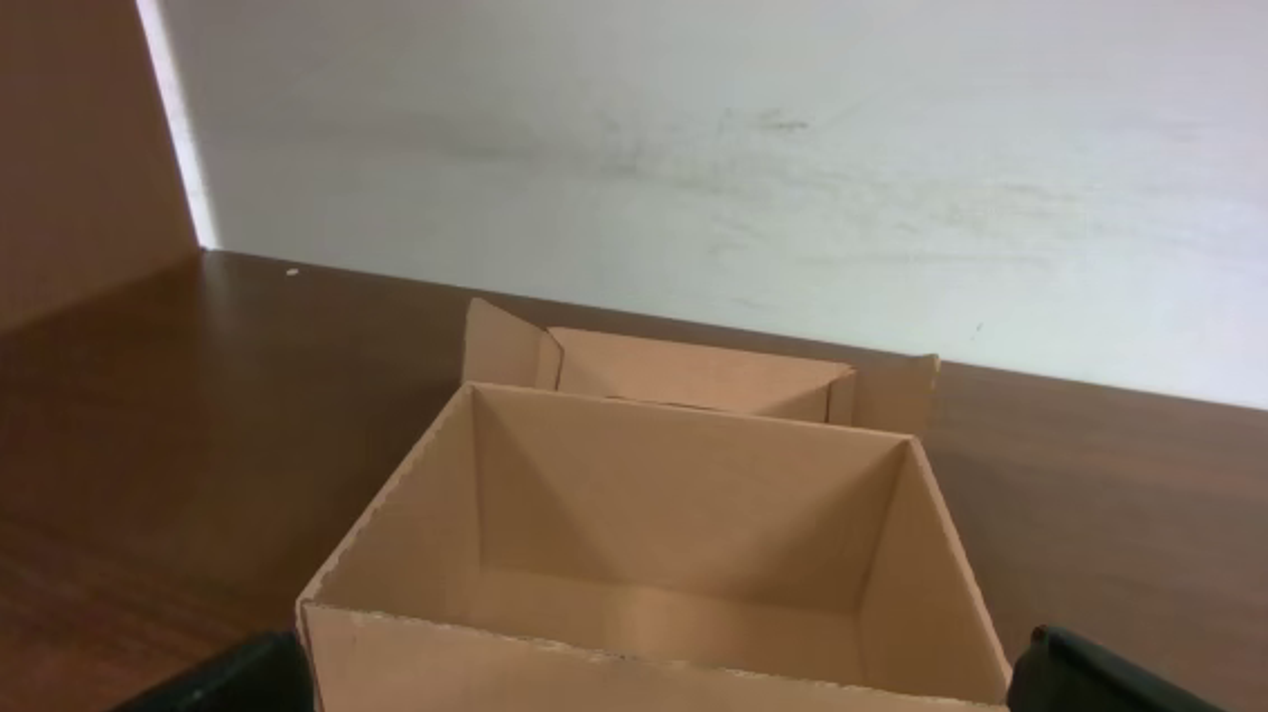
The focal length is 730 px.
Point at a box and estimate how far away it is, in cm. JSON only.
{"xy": [639, 603], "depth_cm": 34.2}
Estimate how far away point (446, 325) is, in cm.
58.8
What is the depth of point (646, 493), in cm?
33.1
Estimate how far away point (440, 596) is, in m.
0.298
